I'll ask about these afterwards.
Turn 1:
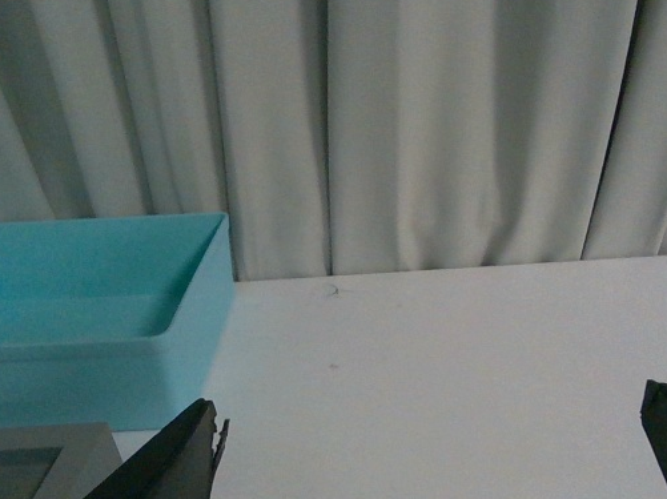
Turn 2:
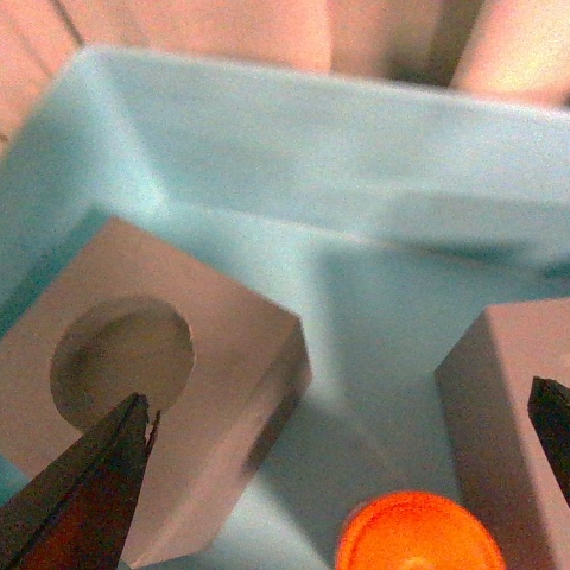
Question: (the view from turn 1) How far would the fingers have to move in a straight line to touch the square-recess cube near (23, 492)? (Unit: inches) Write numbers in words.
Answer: thirteen inches

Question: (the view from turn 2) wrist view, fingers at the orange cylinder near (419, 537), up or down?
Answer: down

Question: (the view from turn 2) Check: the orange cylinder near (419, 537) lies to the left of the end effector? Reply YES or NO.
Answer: NO

